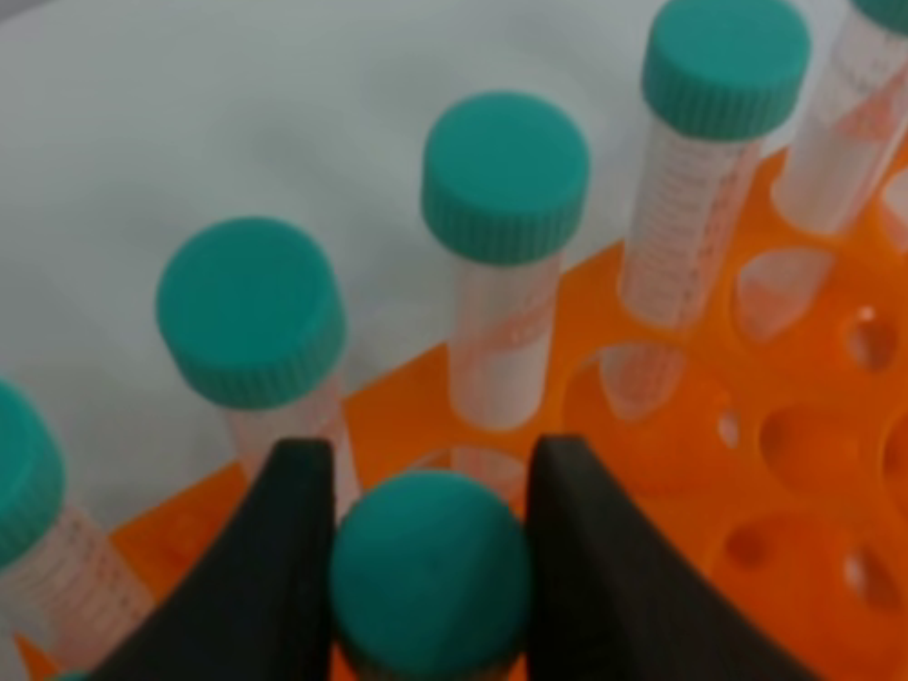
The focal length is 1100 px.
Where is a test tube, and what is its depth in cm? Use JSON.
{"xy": [429, 583], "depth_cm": 10.4}
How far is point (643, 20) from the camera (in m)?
0.311
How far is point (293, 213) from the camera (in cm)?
27.7
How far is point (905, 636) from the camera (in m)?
0.172
